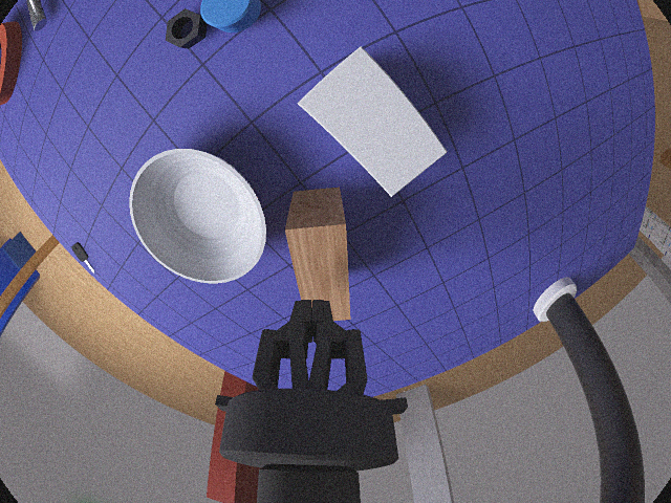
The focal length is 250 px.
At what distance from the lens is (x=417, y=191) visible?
19.6 cm

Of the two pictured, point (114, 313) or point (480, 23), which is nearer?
point (480, 23)

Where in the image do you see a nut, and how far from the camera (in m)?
(178, 25), 0.097 m

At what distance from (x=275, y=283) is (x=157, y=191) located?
0.473ft

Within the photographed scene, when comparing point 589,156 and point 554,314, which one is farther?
point 554,314

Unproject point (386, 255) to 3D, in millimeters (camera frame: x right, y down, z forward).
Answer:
(48, 3, 235)

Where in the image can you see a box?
(373, 122)

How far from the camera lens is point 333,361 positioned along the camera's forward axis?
356 mm

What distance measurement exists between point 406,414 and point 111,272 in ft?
9.387

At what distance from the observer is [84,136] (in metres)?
0.132

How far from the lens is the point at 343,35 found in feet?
0.399

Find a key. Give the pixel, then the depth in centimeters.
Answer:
[82, 255], 20.8 centimeters

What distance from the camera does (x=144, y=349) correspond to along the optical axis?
181.2 cm

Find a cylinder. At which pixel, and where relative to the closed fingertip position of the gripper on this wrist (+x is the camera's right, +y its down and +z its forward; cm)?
[231,14], offset (-4.5, -17.3, -6.6)

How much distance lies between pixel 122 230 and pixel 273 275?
175mm

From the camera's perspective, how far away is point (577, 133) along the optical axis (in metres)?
0.152

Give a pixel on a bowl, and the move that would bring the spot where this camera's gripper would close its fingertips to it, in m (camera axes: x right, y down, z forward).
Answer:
[197,216], offset (-0.105, -0.068, 0.038)

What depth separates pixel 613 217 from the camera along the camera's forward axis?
8.53 inches

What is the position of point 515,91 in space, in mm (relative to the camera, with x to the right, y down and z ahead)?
(147, -130, 139)

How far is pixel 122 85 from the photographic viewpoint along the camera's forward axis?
117mm

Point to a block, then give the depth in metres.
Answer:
(320, 247), 0.156 metres

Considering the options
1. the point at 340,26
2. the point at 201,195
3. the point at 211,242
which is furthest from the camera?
the point at 211,242

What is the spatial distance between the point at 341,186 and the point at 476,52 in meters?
0.153
